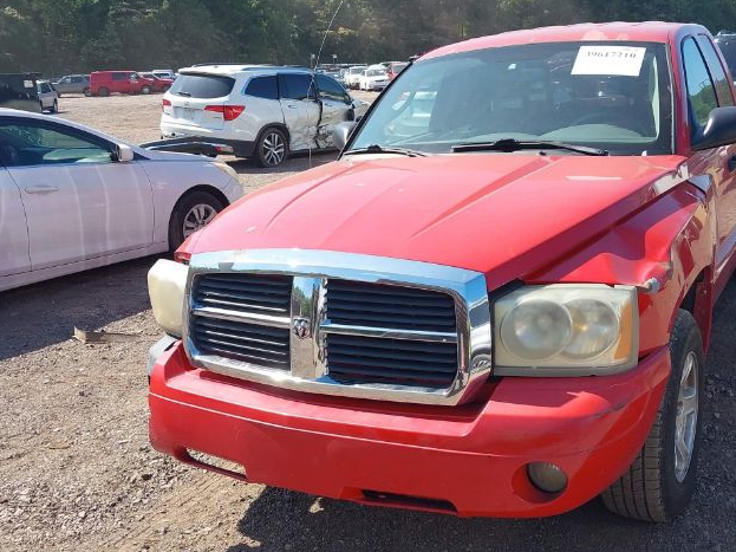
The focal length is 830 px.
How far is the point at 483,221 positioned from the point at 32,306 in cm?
491

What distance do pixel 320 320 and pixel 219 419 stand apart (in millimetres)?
503

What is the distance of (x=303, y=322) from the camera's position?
268 cm

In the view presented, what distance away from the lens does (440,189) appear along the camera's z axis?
308cm

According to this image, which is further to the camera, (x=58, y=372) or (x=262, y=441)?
(x=58, y=372)

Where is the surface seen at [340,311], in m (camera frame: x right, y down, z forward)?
(-0.09, 0.11, 2.64)

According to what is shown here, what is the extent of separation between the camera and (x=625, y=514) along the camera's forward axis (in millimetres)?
3023

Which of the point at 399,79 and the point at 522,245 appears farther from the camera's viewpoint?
the point at 399,79

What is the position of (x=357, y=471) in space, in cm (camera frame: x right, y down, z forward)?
(-3, 60, 255)

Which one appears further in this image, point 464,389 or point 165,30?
point 165,30

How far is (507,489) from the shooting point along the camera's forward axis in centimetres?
244

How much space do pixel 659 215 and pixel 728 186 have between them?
1511 mm

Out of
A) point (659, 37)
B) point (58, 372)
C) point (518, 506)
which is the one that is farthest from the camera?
point (58, 372)

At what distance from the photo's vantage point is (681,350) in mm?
2886

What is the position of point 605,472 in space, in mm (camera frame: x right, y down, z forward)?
(716, 591, 2480)

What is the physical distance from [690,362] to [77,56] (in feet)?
254

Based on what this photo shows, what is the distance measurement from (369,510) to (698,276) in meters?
1.64

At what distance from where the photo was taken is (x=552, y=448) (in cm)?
238

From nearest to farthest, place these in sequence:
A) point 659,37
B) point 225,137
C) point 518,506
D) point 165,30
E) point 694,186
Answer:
point 518,506
point 694,186
point 659,37
point 225,137
point 165,30

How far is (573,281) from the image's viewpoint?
2557 mm

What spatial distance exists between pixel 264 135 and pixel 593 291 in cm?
1280

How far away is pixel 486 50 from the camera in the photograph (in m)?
4.39

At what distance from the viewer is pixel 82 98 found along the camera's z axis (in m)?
52.9
